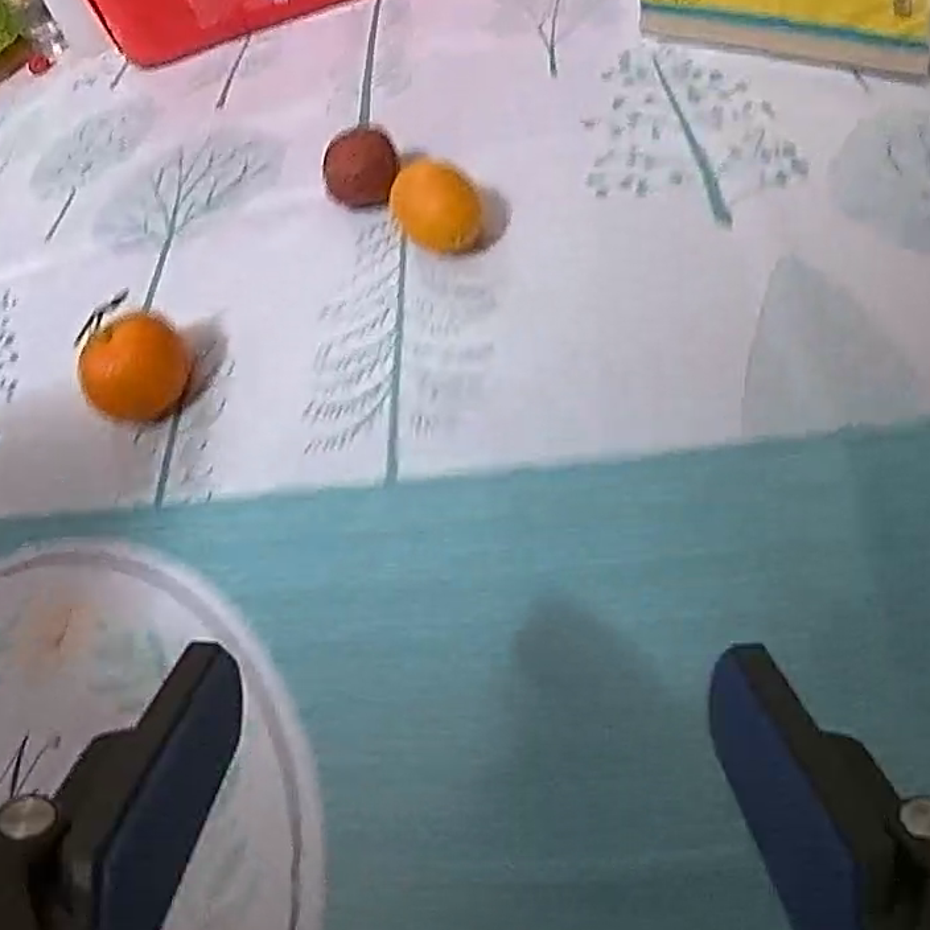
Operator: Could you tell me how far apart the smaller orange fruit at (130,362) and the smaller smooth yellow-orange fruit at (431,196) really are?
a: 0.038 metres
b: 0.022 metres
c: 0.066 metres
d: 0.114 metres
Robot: d
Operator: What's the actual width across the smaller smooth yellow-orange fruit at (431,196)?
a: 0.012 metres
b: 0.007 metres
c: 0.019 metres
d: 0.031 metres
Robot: d
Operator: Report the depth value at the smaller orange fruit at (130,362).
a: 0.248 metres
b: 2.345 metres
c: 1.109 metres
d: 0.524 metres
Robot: a
